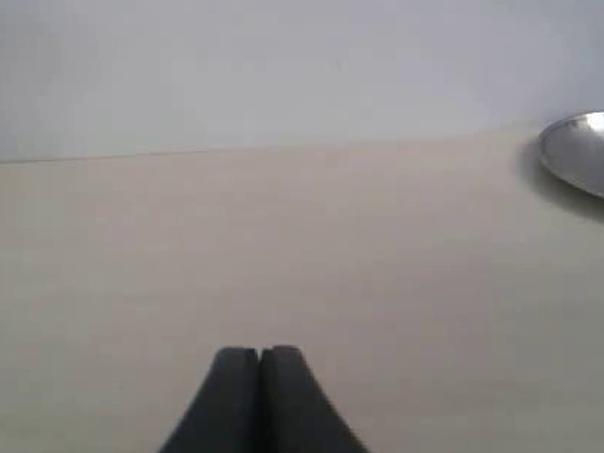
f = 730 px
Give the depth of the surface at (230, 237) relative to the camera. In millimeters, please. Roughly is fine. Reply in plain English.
Roughly 538mm.
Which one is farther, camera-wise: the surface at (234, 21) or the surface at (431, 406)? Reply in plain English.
I think the surface at (234, 21).
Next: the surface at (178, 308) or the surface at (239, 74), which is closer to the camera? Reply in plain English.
The nearer one is the surface at (178, 308).
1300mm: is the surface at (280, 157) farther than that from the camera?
No.
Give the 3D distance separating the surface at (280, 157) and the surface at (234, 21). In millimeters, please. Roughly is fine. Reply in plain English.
~127mm
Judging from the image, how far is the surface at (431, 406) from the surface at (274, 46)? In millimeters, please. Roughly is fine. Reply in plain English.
Best guess: 351mm.
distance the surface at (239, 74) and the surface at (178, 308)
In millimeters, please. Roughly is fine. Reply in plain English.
Estimated: 253mm.
